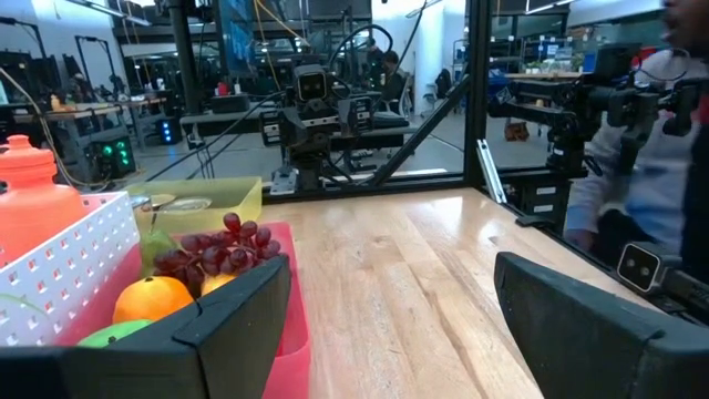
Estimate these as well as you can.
Give me the in-plane correction for aiming the gripper at the orange fruit at column 156, row 295. In cm, please.
=> 19.1 cm left, 13.1 cm down
How far does the arm still need to advance before the fingertips are even with the orange fruit at column 156, row 295? In cm, please.
=> 17.6 cm
